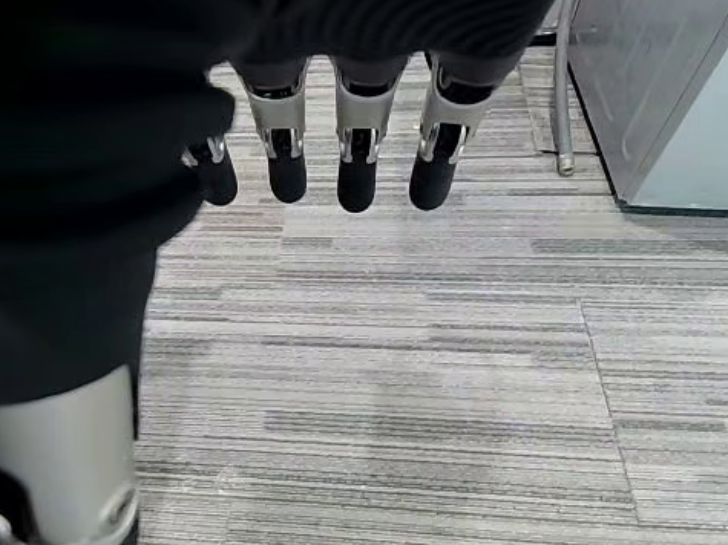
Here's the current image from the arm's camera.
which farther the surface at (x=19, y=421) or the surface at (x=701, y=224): The surface at (x=701, y=224)
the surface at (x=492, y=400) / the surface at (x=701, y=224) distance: 45.0 cm
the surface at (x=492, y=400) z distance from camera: 61.6 cm
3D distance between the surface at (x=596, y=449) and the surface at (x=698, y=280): 31.2 cm
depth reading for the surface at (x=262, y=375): 64.7 cm
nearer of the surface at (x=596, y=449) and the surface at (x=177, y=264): The surface at (x=596, y=449)
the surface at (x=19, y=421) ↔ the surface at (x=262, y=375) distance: 60.6 cm
